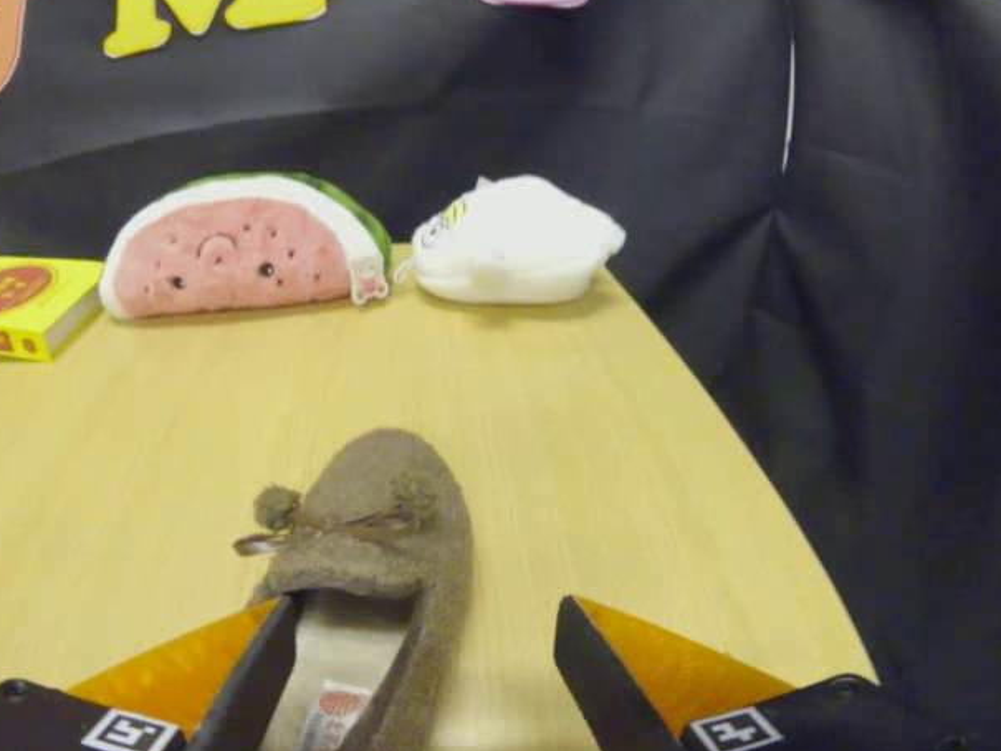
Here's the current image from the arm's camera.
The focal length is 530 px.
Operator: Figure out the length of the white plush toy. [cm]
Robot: 20.4
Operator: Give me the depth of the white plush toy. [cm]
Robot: 46.0
